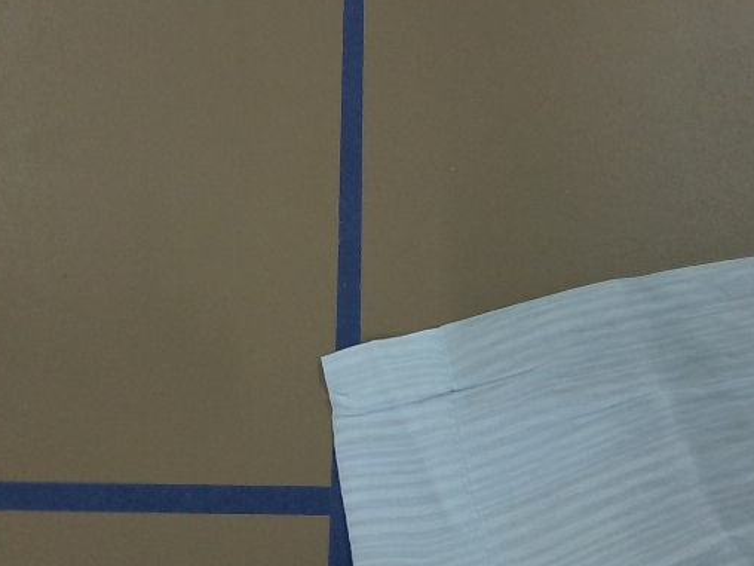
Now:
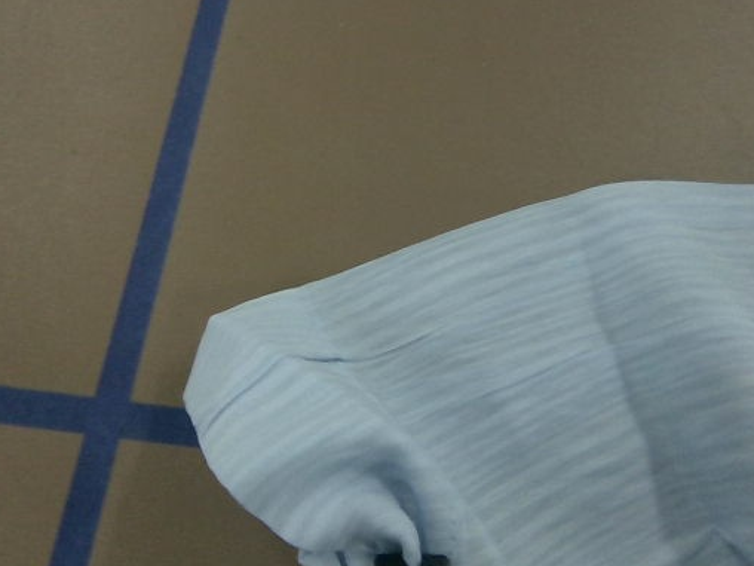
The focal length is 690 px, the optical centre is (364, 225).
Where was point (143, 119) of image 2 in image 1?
[318, 256]
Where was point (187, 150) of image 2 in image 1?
[358, 279]
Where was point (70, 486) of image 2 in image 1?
[325, 553]
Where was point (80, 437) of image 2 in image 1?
[325, 515]
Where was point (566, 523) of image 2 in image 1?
[685, 537]
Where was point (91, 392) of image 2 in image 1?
[328, 482]
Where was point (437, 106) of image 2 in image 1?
[541, 222]
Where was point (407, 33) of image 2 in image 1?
[508, 162]
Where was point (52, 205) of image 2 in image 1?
[264, 335]
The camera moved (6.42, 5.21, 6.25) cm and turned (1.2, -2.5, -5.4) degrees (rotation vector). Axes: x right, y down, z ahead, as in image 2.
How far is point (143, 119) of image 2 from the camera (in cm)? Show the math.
Same point in image 1: (318, 256)
Lens distortion: small
With the camera's turn undone = (318, 256) rotated by (-1.2, 2.5, 5.4) degrees = (345, 267)
Parallax in x = 345 - 143 = 202 px
Pixels from centre = 345 - 364 = -19 px
Depth = (focal length * move right - pixels from centre * move ahead) / parallax = (690 * 6.42 - (-19) * 6.25) / 202 = (4429.8 - (-118.75)) / 202 = 4548.55 / 202 = 22.5 cm
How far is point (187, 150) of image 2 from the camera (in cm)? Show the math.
Same point in image 1: (358, 279)
Lens distortion: small
With the camera's turn undone = (358, 279) rotated by (-1.2, 2.5, 5.4) degrees = (382, 294)
Parallax in x = 382 - 187 = 195 px
Pixels from centre = 382 - 364 = 18 px
Depth = (focal length * move right - pixels from centre * move ahead) / parallax = (690 * 6.42 - 18 * 6.25) / 195 = (4429.8 - 112.5) / 195 = 4317.3 / 195 = 22.1 cm
